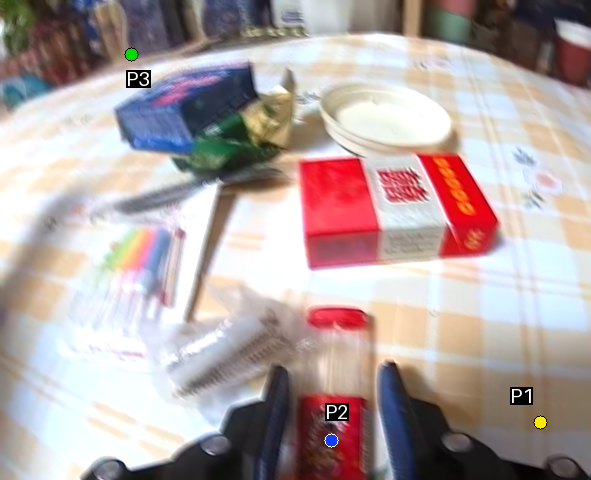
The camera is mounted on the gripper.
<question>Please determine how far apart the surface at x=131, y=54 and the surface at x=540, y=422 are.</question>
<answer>90.2 centimeters</answer>
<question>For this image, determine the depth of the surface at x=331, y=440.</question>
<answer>10.2 centimeters</answer>
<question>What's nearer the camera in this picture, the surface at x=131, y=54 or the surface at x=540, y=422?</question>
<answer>the surface at x=540, y=422</answer>
